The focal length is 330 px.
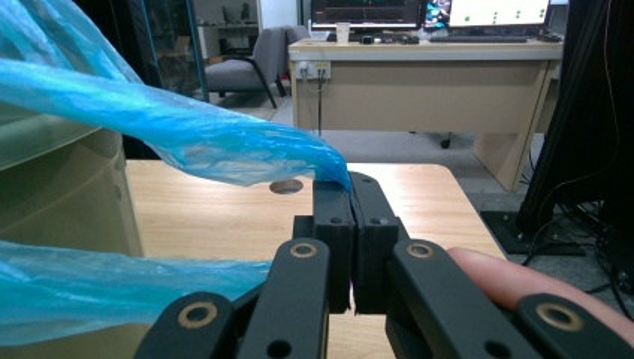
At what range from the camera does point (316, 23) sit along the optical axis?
5.981ft

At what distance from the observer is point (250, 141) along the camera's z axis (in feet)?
0.32

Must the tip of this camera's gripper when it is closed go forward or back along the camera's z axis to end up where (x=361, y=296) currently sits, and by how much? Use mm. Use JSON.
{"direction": "back", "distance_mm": 31}

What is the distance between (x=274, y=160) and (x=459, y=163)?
2.19 meters

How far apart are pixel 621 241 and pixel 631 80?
1.853 feet

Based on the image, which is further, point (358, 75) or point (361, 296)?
point (358, 75)

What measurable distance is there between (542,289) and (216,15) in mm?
5367

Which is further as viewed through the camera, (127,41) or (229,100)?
(229,100)

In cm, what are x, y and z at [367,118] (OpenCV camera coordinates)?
(25.9, -30.5, 164.8)

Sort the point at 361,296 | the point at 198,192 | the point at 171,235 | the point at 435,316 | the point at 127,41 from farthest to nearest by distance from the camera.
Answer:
the point at 127,41 → the point at 198,192 → the point at 171,235 → the point at 361,296 → the point at 435,316

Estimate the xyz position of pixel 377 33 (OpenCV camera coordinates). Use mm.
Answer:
(326, -771, 1715)

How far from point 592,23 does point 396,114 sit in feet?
2.57

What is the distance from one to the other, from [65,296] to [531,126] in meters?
1.92

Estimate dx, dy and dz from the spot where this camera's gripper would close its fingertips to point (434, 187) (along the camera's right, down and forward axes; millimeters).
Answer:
(160, 6, 351)

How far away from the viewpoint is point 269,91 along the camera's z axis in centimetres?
336.3

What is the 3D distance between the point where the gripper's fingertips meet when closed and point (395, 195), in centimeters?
34.9

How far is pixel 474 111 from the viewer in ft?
5.29

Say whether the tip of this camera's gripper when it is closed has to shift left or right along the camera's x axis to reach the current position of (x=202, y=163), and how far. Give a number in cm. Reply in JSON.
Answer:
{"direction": "left", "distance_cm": 4.5}

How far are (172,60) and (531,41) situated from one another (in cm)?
176.8

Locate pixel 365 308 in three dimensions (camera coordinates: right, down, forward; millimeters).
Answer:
(12, 33, 82)

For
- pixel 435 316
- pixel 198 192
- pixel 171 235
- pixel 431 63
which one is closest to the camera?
pixel 435 316

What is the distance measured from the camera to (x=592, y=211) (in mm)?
1327

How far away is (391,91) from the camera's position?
5.183 ft

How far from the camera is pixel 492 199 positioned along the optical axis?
5.508ft

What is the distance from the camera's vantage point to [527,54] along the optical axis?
4.811ft

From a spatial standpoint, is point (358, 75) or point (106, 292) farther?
point (358, 75)

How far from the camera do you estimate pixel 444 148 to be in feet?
7.54
